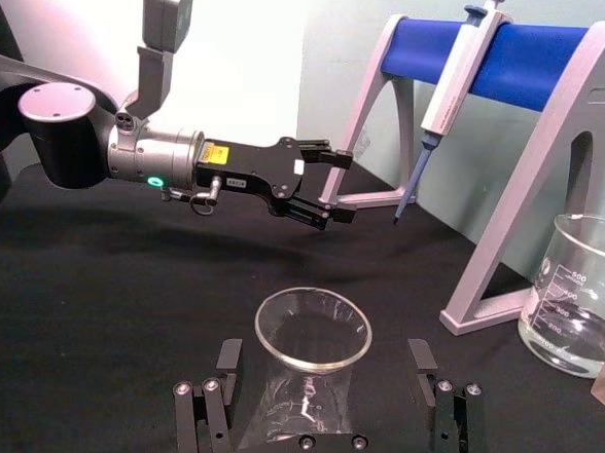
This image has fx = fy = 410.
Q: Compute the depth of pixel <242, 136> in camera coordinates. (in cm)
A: 109.5 cm.
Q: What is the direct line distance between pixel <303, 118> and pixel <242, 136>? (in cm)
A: 17.1 cm.
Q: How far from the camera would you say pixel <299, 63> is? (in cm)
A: 104.1 cm.
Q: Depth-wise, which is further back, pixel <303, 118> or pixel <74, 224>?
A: Pixel <303, 118>.
